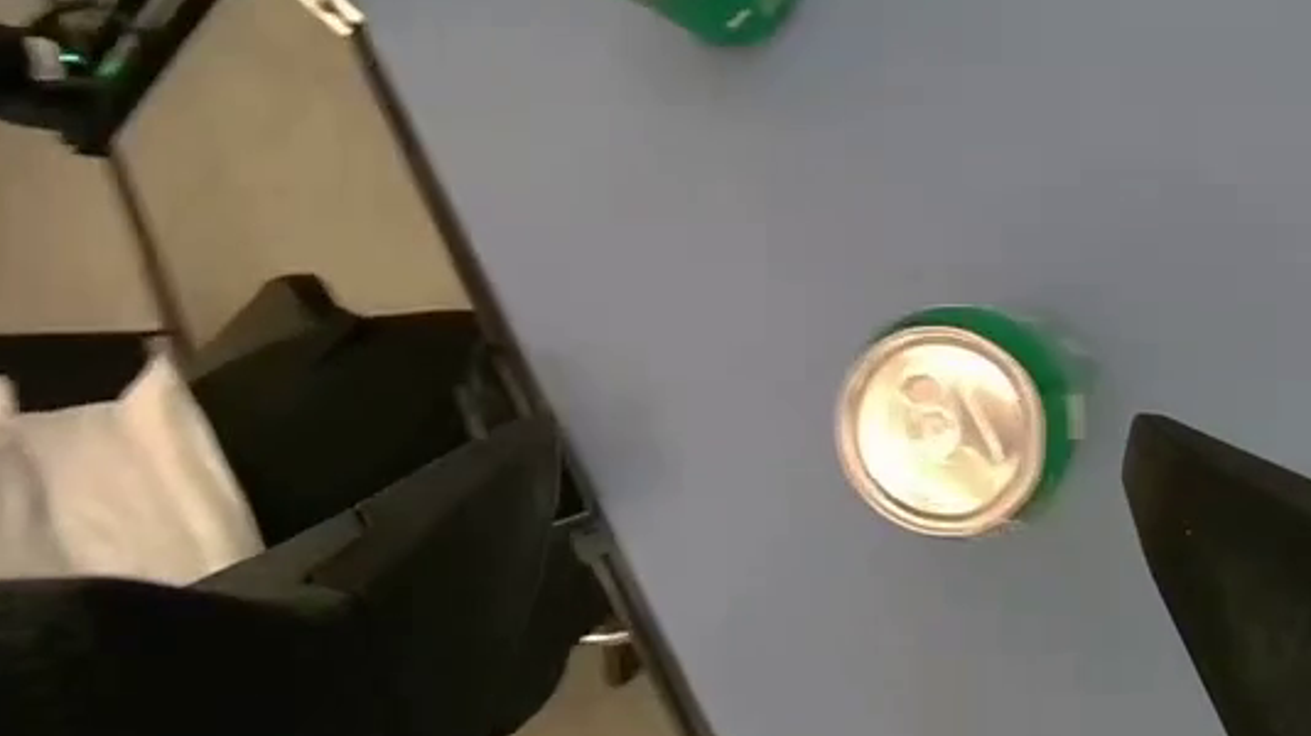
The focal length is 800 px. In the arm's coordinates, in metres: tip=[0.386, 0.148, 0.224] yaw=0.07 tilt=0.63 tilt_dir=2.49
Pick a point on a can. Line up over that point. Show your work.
Can: at (958, 406)
Spot straight below the gripper: (1001, 408)
Gap right in the picture ≈ -0.010 m
Gap up in the picture ≈ 0.001 m
Picture right, in the arm's axes = (cos(yaw), sin(yaw)) = (cos(0.07), sin(0.07)) = (0.998, 0.070)
Picture up, in the arm's axes = (-sin(yaw), cos(yaw)) = (-0.070, 0.998)
Move = gap right × picture right + gap up × picture up = -0.010 × (0.998, 0.070) + 0.001 × (-0.070, 0.998) = (-0.010, 0.000) m
New position = tip + move = (0.386, 0.148) + (-0.010, 0.000) = (0.376, 0.148) m
Length of the move = √((-0.010)² + 0.000²) = 0.010 m
Lined up before moving (within 0.02 m)? 0.010 < 0.02, so yes
